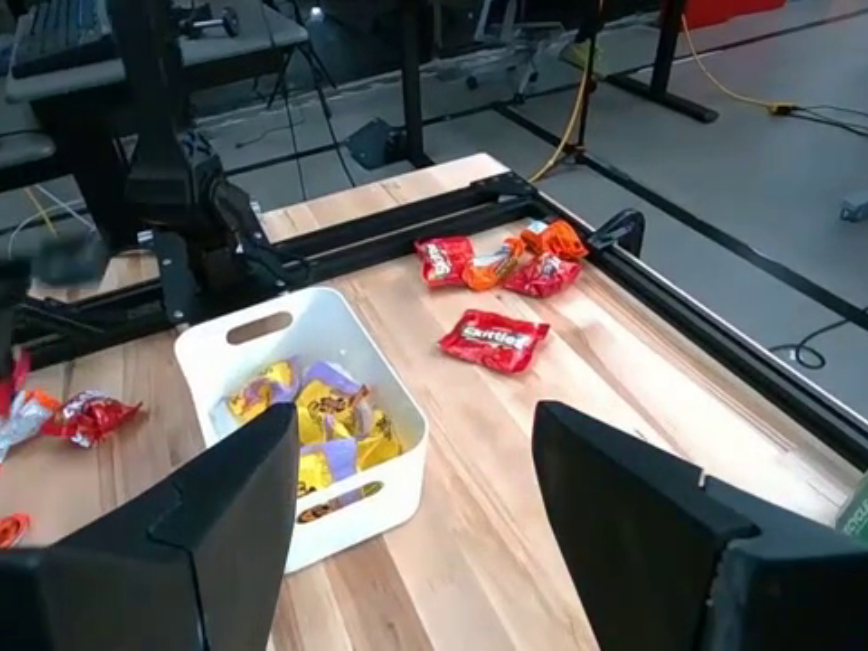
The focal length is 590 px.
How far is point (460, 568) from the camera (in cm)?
38.0
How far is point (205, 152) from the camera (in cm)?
53.6
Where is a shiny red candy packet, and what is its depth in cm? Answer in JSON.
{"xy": [492, 340], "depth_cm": 52.8}
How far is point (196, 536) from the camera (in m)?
0.060
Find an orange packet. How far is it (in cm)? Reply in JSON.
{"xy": [489, 268], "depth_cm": 60.3}
